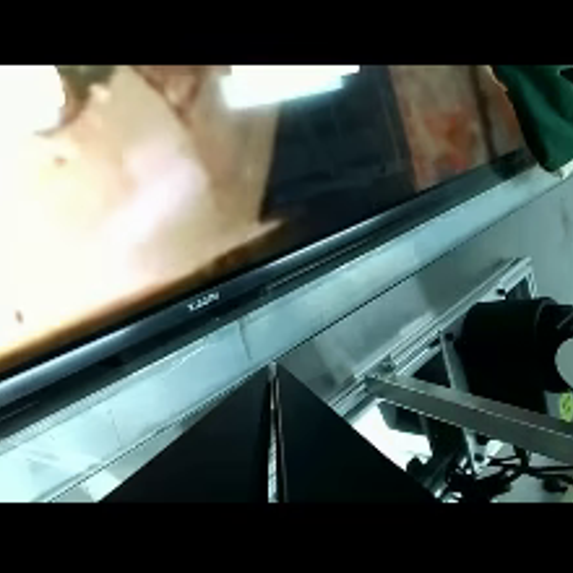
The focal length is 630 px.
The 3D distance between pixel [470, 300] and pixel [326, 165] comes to 22.8 cm.
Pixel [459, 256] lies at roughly 67.2 cm from the camera.
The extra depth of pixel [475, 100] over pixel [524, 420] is 35.9 cm.
